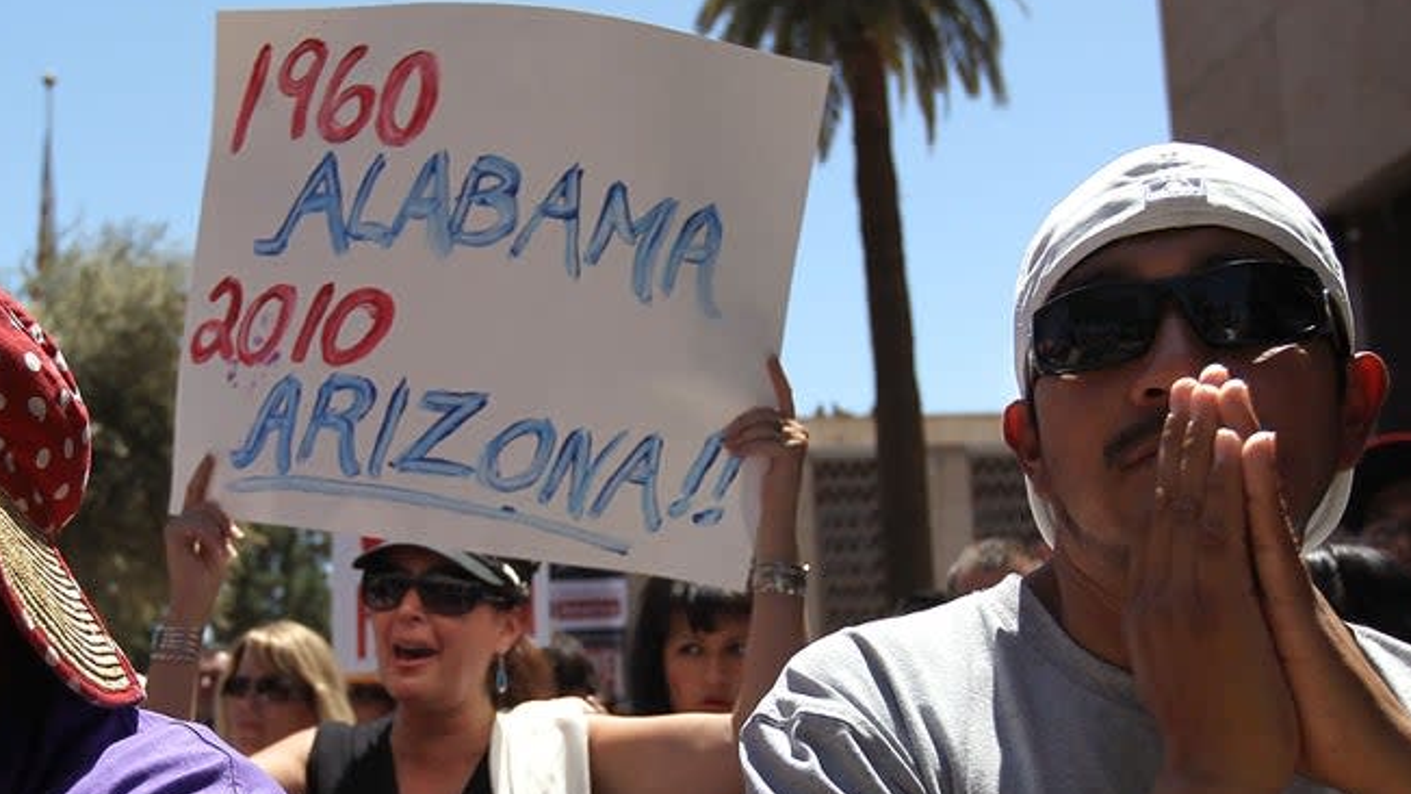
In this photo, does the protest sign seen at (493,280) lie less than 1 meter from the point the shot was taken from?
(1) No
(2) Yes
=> 1
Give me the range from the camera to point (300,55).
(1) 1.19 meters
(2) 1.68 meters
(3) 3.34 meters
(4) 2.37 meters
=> 3
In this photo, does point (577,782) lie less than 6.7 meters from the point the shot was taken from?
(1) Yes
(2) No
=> 1
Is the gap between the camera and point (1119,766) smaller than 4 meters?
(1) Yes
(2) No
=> 1
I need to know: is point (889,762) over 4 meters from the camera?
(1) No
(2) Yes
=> 1
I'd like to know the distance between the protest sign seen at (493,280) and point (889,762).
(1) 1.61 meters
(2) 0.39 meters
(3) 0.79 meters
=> 1
